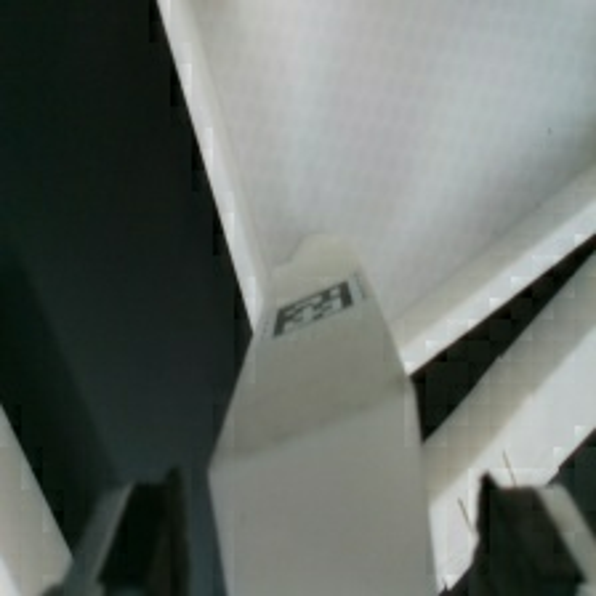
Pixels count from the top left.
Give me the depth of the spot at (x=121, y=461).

8 inches or so.

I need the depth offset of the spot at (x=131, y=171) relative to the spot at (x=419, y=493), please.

It's 5 inches farther away.

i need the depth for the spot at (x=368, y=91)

Roughly 7 inches from the viewpoint.

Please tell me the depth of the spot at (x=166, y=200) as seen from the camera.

Somewhere near 7 inches.

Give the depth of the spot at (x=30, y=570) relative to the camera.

The depth is 7 inches.

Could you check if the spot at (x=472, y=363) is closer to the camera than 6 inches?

nope

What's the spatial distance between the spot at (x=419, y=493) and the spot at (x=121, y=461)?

About 7 inches, straight-line.

